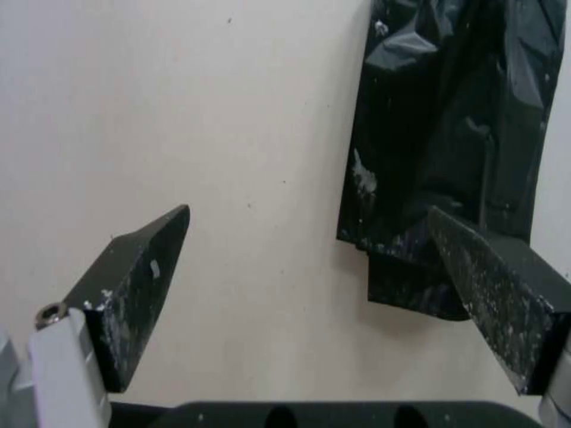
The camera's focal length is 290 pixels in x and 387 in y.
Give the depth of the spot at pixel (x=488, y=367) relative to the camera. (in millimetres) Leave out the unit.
615
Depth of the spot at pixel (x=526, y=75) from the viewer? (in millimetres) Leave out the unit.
390
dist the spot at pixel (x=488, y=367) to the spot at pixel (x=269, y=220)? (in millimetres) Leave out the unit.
527
